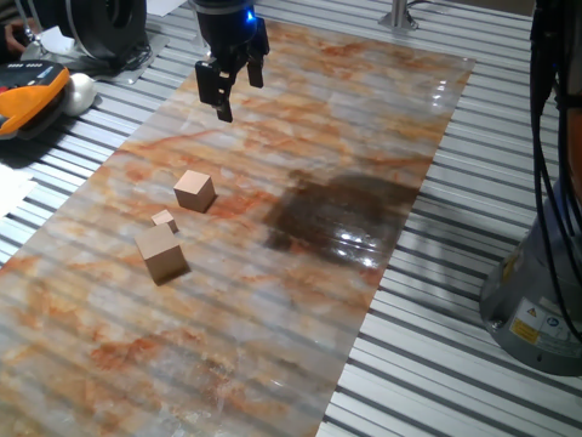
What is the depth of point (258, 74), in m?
0.842
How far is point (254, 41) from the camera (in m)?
0.829
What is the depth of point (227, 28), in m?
0.708
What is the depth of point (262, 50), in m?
0.831
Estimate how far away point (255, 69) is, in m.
0.839
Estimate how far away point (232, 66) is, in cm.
75.7
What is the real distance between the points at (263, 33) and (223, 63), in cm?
10.1
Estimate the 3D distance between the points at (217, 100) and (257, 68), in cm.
11.4
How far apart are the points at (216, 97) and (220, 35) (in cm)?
8.0
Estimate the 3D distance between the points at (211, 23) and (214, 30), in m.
0.010
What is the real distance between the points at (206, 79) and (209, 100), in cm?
2.9
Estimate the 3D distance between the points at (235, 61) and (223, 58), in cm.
2.0
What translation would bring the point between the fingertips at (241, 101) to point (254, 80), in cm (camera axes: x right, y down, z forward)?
1.6, -3.6, 1.9
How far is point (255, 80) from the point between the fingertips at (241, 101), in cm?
4.4
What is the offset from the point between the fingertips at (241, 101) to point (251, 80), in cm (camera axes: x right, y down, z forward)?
1.2, -3.6, 2.1
